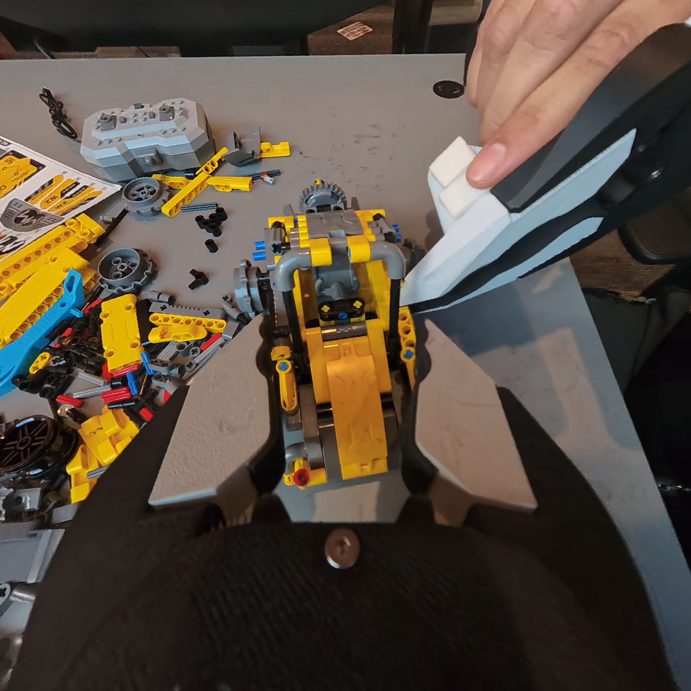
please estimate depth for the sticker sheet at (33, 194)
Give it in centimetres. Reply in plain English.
The depth of the sticker sheet at (33, 194) is 26.3 cm.
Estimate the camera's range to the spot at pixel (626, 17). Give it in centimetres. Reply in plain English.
Judging by eye, the spot at pixel (626, 17) is 9.0 cm from the camera.
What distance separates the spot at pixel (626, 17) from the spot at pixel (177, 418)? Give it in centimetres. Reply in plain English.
The actual distance between the spot at pixel (626, 17) and the spot at pixel (177, 418) is close to 18.0 cm.
